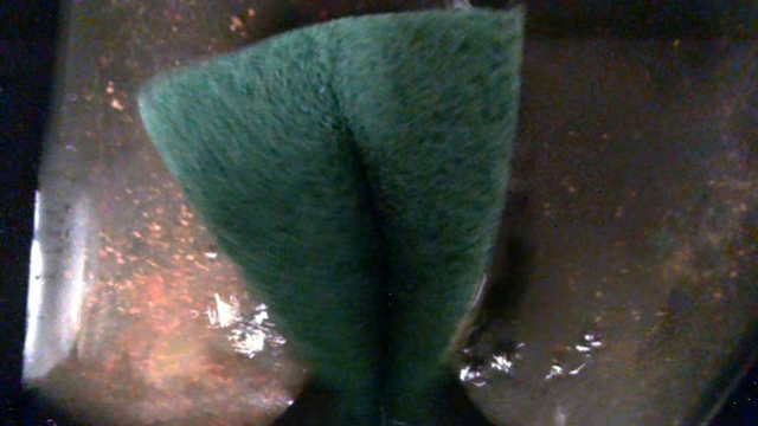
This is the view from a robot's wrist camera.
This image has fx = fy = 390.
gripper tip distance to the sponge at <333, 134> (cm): 5
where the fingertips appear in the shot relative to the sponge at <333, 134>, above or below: below
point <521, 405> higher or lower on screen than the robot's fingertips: lower
